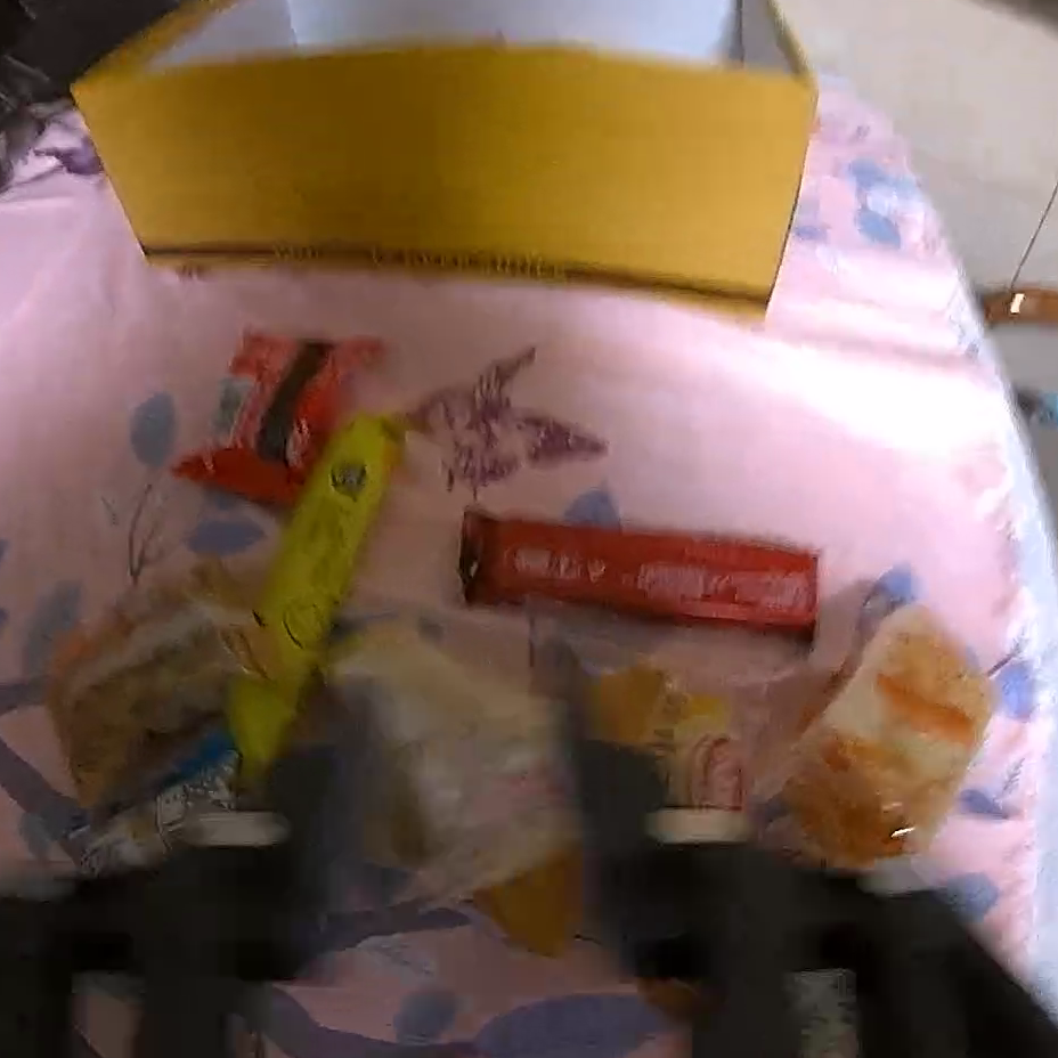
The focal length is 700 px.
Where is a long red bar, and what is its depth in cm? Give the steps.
Position in the image: (640, 572)
Endpoints: (633, 619), (643, 529)
Size in the image = sqrt((643 - 633)^2 + (619 - 529)^2) = 91 px
Real size: about 3.0 cm
Depth = focal length * real size / size in the image = 700 * 3.0 / 91 = 23.1 cm
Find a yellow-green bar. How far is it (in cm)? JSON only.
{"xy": [320, 572], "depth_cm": 22.0}
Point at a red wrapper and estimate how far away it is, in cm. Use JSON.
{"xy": [281, 424], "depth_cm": 25.2}
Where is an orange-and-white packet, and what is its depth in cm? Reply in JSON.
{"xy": [885, 743], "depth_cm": 14.7}
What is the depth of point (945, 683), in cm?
16.9
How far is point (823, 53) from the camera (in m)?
0.446
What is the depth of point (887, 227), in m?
0.324
